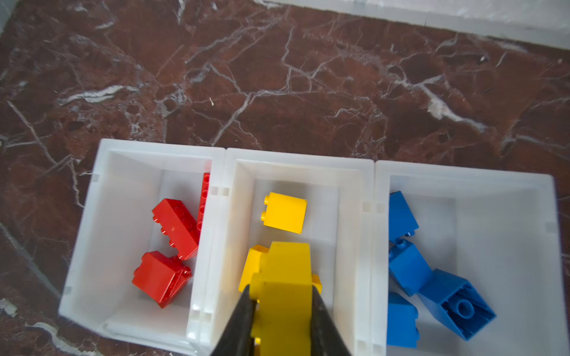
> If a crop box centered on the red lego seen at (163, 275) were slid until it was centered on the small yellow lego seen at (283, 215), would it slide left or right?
Right.
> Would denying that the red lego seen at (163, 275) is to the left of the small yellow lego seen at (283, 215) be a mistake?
Yes.
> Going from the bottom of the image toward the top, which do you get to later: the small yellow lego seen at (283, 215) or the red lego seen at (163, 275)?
The small yellow lego.
